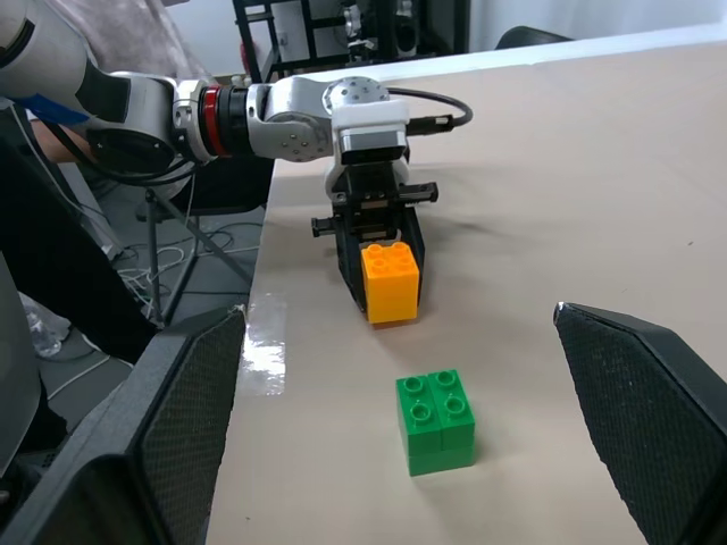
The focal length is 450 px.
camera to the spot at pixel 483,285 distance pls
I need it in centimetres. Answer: 31.2 centimetres.
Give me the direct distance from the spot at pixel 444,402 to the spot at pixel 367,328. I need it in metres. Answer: 0.100 metres.
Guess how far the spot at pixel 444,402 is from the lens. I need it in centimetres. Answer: 19.7 centimetres.
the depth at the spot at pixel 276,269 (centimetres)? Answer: 35.7 centimetres.
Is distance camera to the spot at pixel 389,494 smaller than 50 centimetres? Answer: Yep.
